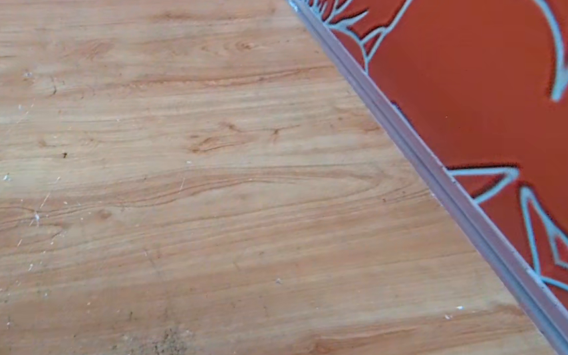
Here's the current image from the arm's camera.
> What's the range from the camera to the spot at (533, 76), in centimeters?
43.1
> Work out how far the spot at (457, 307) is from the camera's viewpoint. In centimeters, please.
34.1
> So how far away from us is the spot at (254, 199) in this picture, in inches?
13.7
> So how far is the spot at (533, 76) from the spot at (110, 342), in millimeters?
380
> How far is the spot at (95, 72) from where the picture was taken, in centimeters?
38.9
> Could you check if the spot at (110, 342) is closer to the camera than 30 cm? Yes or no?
yes
